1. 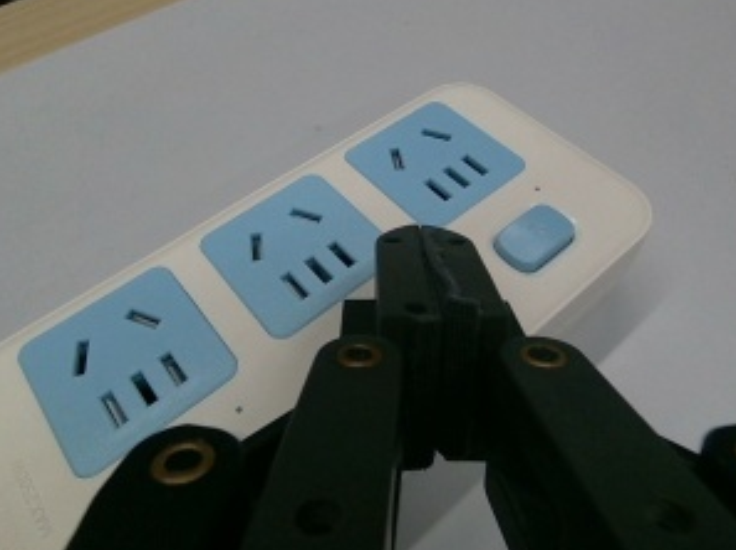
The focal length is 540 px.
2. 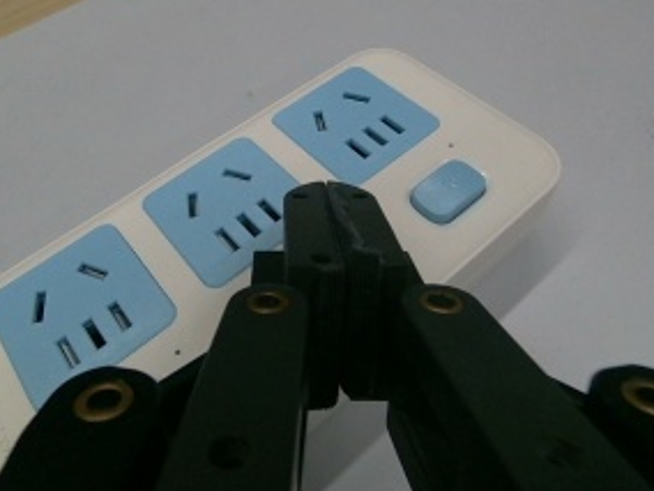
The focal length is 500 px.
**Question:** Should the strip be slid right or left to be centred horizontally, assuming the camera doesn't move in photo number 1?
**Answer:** Left

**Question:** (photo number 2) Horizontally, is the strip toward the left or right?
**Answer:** Left

